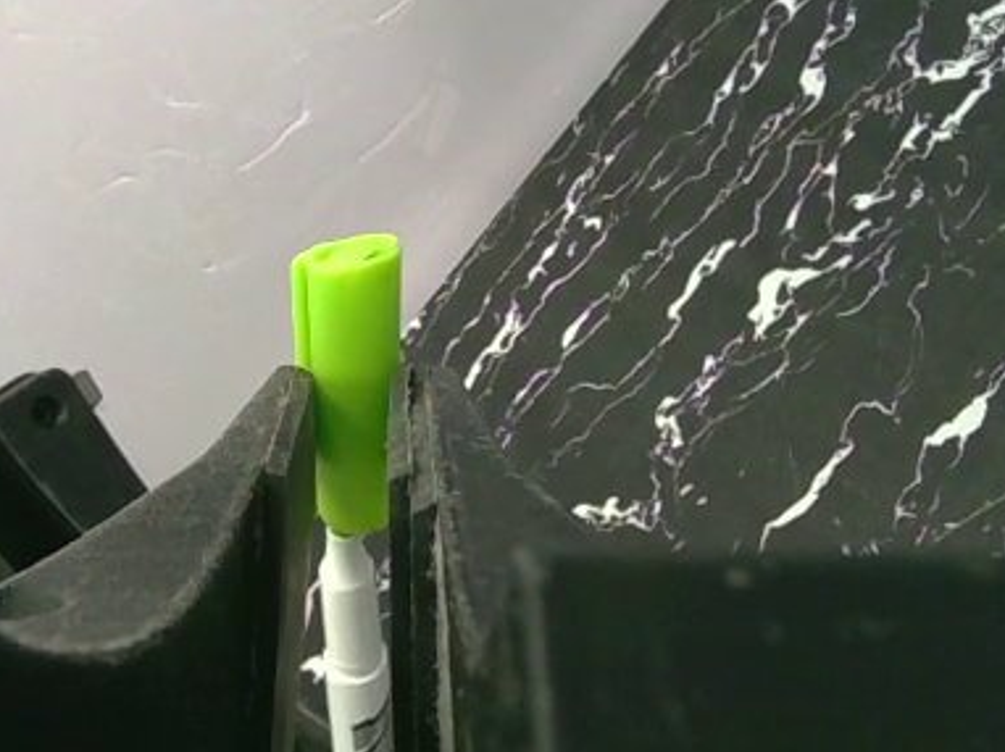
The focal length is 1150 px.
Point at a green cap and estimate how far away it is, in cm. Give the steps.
Position in the image: (345, 272)
Edge pixels: (347, 240), (347, 535)
Apparent size = 535 - 240 = 295 px
Real size ≈ 3.6 cm
Depth = focal length · real size / apparent size = 1150 · 3.6 / 295 = 14.0 cm
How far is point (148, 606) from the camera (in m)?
0.072
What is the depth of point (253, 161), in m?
0.742
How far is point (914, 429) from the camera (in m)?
0.456
